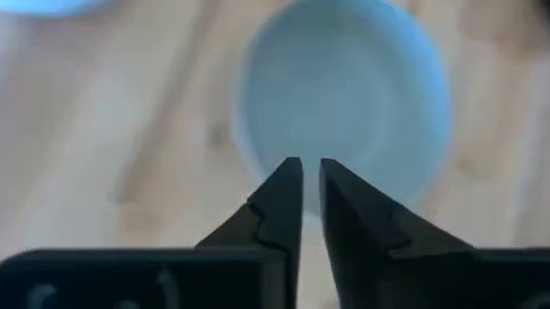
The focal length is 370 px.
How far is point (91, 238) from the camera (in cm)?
24.4
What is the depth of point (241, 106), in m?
0.278
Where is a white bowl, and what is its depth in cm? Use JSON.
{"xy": [340, 96], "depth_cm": 30.5}
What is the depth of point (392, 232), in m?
0.062
